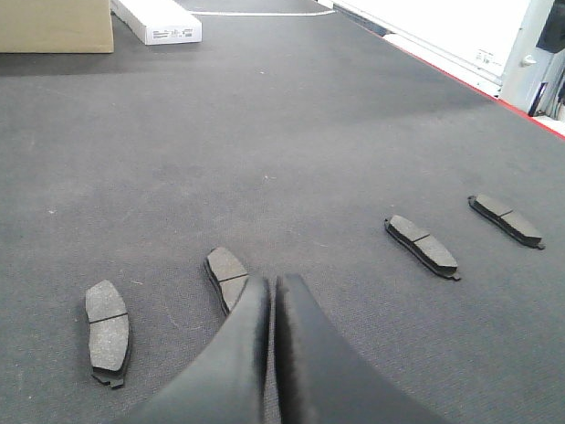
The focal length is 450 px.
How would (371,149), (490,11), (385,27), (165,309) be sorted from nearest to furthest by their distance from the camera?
1. (165,309)
2. (371,149)
3. (490,11)
4. (385,27)

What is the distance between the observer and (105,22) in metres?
0.91

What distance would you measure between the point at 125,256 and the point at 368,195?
1.089 ft

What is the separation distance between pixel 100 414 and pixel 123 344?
5.4 cm

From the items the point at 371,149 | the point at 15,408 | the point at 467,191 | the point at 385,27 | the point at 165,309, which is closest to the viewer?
the point at 15,408

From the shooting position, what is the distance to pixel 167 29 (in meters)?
1.03

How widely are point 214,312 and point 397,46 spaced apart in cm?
106.6

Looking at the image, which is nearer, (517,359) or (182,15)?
(517,359)

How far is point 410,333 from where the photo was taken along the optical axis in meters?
0.45

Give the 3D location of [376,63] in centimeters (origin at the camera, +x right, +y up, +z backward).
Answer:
(23.3, 37.0, -111.6)

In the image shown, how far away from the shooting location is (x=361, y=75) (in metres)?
1.03

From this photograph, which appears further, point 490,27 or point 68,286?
point 490,27

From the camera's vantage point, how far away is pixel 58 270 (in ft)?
1.49

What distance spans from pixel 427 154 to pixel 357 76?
0.35 m

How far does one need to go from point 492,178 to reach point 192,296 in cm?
51.1

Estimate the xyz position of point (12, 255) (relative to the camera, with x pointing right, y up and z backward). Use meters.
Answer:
(-0.278, -0.045, -0.463)

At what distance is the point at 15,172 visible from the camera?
57.8cm

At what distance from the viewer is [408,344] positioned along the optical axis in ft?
1.44

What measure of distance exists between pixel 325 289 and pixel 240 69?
0.64 m

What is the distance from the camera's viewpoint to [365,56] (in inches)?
45.49

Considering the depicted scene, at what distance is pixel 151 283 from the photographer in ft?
1.50

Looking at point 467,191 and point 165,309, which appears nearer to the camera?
point 165,309

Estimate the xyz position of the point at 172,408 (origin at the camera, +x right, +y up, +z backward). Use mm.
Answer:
(-15, -27, -64)
